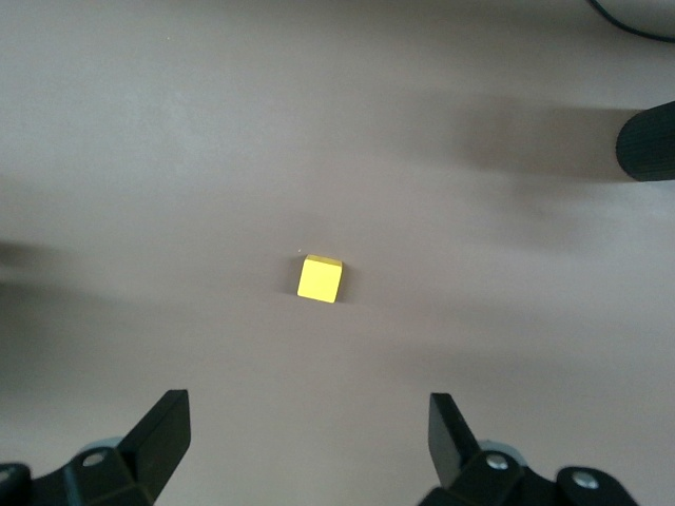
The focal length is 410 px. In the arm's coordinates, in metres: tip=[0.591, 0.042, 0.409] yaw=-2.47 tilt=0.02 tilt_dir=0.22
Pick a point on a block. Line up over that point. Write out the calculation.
Block: at (317, 279)
Going straight down, the gripper lands at: (335, 271)
Gap right in the picture ≈ -0.022 m
Gap up in the picture ≈ -0.011 m
Picture right, in the arm's axes = (cos(yaw), sin(yaw)) = (cos(-2.47), sin(-2.47)) = (-0.783, -0.622)
Picture up, in the arm's axes = (-sin(yaw), cos(yaw)) = (0.622, -0.783)
Move = gap right * picture right + gap up * picture up = -0.022 * (-0.783, -0.622) + (-0.011) * (0.622, -0.783) = (0.010, 0.022) m
Goal = tip + move = (0.591, 0.042) + (0.010, 0.022) = (0.601, 0.064) m
Distance to move = sqrt(0.010^2 + 0.022^2) = 0.024 m
Lined up to begin with (within 0.02 m)? 0.024 >= 0.02, so no
